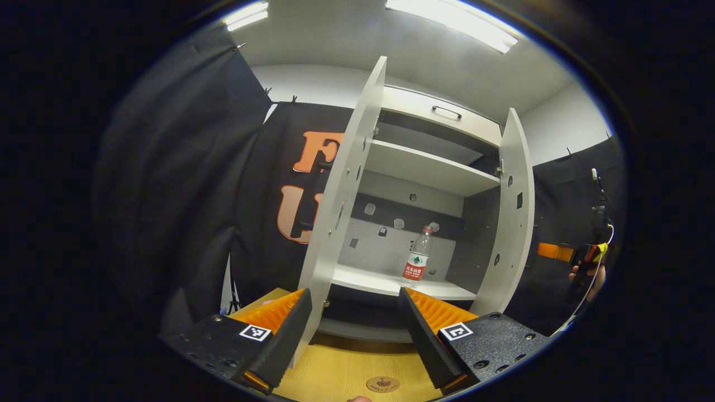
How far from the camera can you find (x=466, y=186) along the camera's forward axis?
60.3cm

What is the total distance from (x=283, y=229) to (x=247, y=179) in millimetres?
383

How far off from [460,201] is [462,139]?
13.21 inches

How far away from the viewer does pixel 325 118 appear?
0.991 metres

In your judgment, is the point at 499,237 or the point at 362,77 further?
the point at 362,77

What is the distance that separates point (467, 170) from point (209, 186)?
3.416 ft

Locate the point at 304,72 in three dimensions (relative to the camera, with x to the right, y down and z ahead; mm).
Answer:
(-527, -1526, 1293)

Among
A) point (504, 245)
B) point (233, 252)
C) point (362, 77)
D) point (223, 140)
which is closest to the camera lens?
point (504, 245)

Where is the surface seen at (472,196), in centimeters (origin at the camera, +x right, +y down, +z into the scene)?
(51.0, -3.7, 66.4)

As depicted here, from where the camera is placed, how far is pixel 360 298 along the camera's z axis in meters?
0.689

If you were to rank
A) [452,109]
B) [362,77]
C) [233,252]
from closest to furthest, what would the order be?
[452,109]
[233,252]
[362,77]

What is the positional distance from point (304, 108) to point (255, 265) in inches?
46.46

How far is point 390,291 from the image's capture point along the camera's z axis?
44.6cm

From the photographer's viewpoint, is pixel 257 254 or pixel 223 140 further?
pixel 257 254

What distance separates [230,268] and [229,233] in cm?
25.5

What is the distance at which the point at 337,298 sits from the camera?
27.34 inches

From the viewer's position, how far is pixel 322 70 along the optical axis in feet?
4.299

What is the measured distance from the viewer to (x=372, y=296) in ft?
2.255

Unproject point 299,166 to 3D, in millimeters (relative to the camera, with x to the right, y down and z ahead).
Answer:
(-310, -236, 933)

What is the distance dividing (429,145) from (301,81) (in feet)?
4.793

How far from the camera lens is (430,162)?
0.524 metres

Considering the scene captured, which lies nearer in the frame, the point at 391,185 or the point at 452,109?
the point at 452,109

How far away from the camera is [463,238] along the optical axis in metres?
0.651
